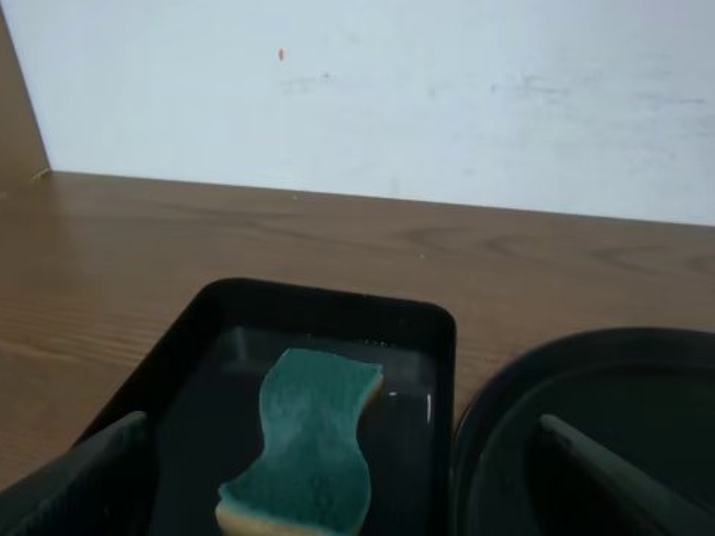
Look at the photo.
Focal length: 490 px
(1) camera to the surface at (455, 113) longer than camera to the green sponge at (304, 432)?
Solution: yep
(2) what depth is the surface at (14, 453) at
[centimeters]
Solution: 28.0 centimeters
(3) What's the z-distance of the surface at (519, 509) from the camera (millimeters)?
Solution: 257 millimeters
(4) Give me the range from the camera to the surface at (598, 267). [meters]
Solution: 0.481 meters
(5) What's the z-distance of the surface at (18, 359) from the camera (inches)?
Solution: 13.7 inches
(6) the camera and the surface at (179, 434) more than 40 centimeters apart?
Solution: nope
